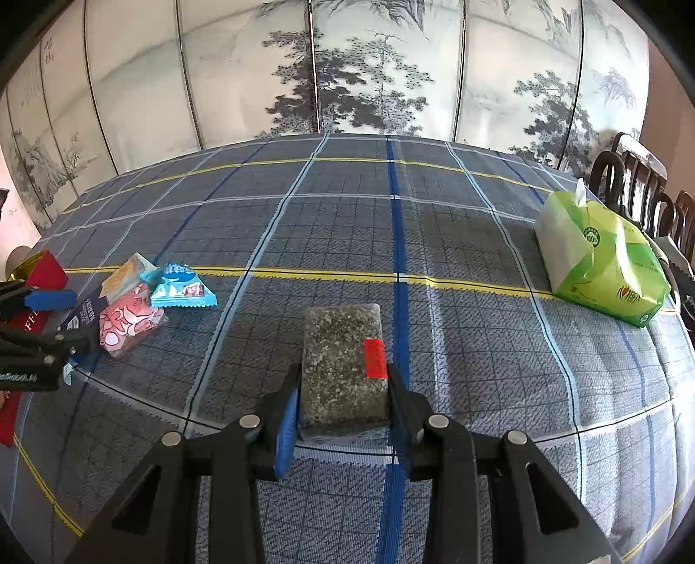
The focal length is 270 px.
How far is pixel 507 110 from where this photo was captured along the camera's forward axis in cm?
64.1

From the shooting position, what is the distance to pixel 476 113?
68.8cm

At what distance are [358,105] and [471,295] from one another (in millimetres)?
834

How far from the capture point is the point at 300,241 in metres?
0.199

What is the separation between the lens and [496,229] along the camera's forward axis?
0.685ft

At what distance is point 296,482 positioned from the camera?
94 mm

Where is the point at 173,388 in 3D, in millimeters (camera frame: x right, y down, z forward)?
(-95, 50, 122)

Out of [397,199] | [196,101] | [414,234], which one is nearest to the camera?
[414,234]

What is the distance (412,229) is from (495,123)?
91.6cm

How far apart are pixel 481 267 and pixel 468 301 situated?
3.8 centimetres

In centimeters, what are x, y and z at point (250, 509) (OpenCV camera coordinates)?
(-2.0, 4.6, 4.3)

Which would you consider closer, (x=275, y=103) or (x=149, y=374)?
(x=149, y=374)

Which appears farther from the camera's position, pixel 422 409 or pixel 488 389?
pixel 488 389

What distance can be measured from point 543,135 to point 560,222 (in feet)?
3.210

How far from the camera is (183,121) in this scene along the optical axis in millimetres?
728

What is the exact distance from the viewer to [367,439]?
105 mm

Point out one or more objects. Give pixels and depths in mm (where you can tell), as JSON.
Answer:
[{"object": "painted folding screen", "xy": [348, 70]}, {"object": "green tissue pack", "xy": [603, 264]}, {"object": "table", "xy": [434, 218], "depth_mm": 218}, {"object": "dark speckled block snack", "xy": [344, 359], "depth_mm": 105}]

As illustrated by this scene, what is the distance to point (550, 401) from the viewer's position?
0.106 metres
